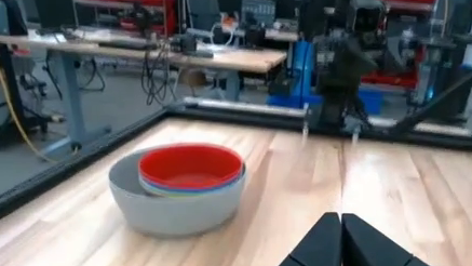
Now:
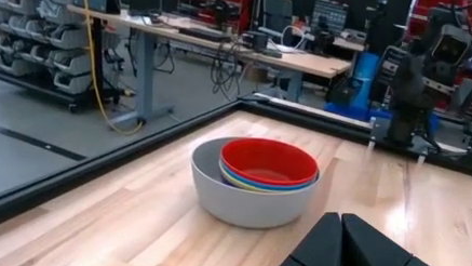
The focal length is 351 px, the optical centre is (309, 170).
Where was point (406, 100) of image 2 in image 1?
[332, 81]
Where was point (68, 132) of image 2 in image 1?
out of view
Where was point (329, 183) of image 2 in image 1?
[264, 176]
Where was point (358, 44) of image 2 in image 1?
[291, 34]
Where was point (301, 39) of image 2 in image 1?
[231, 36]
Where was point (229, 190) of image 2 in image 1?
[154, 203]
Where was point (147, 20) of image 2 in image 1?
[60, 37]
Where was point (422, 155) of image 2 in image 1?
[356, 133]
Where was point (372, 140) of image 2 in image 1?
[305, 126]
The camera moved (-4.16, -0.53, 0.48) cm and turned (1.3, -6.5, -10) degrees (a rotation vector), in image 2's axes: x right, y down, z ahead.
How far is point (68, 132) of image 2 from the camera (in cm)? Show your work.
Match in image 1: out of view, so can't triangulate
Depth ≈ 237.0 cm
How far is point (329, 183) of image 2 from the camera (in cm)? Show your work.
Match in image 1: (264, 176)
Lens distortion: small
With the camera's turn undone = (264, 176) rotated by (-1.3, 6.5, 10) degrees = (303, 179)
Parallax in x = 303 − 329 = -26 px
Pixels from centre = 303 − 309 = -6 px
Depth = (focal length × move right − pixels from centre × move ahead) / parallax = (351 × (-4.16) − (-6) × 0.48) / (-26) = (-1460.16 − (-2.88)) / (-26) = -1457.28 / (-26) = 56.0 cm
